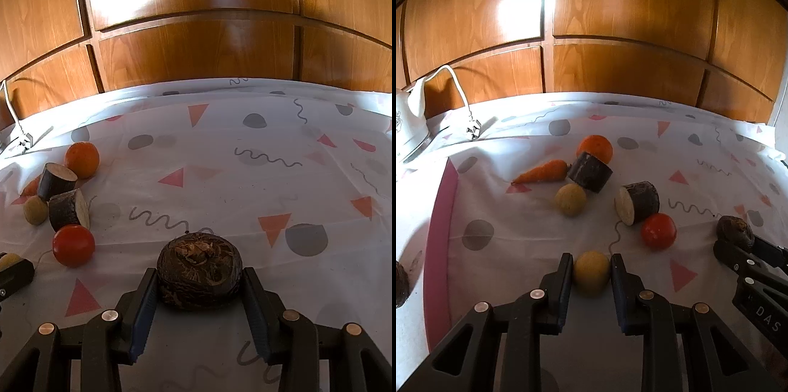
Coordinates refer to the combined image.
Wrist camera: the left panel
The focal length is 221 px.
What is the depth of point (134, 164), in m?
0.212
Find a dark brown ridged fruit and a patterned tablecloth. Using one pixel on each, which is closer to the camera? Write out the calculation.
Dark brown ridged fruit: pixel (200, 271), depth ≈ 10.5 cm
Patterned tablecloth: pixel (312, 187), depth ≈ 16.8 cm
Compare the depths: 10.5 < 16.8
Closer to the camera: dark brown ridged fruit
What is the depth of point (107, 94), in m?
0.348
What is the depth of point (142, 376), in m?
0.083
